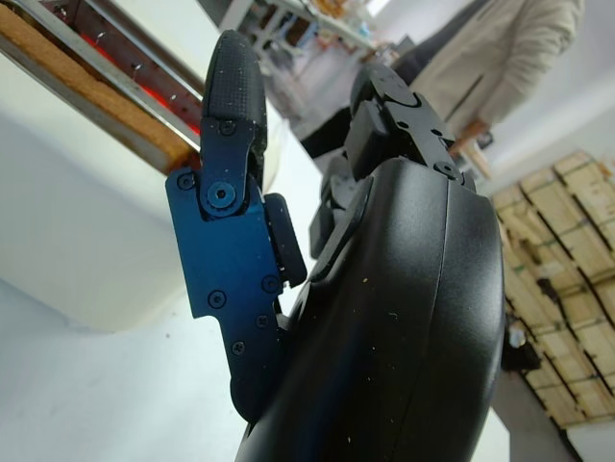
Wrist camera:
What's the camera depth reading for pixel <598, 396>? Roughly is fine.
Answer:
~8 ft
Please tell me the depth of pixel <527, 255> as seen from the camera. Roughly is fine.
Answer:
~10 ft
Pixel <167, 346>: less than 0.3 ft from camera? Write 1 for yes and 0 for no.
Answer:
0
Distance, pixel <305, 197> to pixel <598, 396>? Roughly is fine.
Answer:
~12 ft
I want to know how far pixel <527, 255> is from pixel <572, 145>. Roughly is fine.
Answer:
~4 ft
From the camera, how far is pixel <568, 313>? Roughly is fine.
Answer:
~9 ft
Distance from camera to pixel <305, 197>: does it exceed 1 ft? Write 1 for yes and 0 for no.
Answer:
1
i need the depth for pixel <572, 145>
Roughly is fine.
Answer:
~10 ft
